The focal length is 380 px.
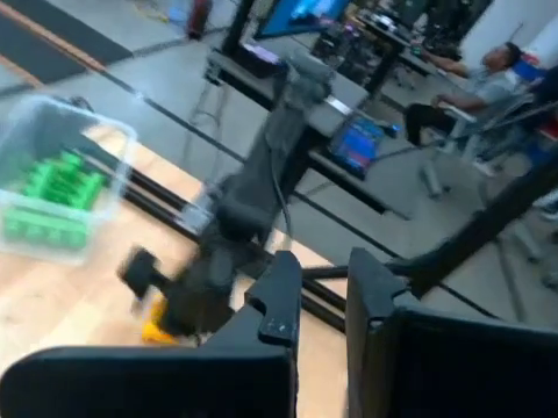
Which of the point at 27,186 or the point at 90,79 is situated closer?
the point at 27,186

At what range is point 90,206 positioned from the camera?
2.253ft

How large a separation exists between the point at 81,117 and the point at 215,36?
362.3cm

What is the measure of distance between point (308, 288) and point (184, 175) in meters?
0.395

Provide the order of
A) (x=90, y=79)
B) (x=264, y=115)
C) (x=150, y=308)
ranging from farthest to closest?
1. (x=264, y=115)
2. (x=90, y=79)
3. (x=150, y=308)

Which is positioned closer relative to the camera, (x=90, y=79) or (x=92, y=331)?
(x=92, y=331)

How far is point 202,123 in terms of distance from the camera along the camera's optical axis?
8.794ft

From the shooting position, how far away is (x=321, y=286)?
832 millimetres

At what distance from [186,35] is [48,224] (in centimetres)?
358.6

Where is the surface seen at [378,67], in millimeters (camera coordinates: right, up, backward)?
(861, 1231, -3339)

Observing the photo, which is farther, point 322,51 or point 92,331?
point 322,51

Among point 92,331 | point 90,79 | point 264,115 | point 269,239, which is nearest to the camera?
point 269,239

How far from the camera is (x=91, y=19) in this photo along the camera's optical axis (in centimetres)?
297.7

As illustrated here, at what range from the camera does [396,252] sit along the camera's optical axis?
2647 millimetres

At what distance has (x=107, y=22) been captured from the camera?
120.35 inches

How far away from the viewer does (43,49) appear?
2413mm

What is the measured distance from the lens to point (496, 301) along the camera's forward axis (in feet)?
9.268

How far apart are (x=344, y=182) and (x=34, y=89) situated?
1.966m

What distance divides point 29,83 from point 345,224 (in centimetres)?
217.1

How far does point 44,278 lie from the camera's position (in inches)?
22.18

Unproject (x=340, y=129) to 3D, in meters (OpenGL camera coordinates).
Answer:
(0.199, 0.262, -1.257)

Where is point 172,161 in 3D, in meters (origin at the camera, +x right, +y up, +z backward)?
(-0.645, 0.284, -2.247)

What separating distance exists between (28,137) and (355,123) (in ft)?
3.589
